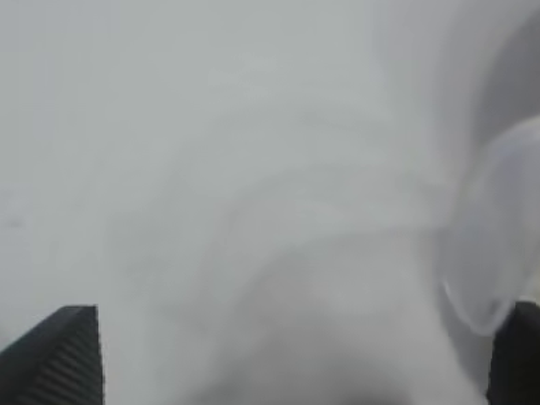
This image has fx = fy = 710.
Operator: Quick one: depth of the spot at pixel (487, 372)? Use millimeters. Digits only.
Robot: 159
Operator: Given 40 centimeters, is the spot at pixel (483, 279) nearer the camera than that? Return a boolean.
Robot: True
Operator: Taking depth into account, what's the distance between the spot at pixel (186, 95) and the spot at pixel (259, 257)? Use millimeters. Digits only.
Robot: 65
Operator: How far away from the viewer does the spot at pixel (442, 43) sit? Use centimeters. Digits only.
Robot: 23.3
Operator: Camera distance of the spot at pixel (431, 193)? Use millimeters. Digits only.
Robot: 192
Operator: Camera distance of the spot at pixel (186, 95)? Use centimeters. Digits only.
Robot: 21.8
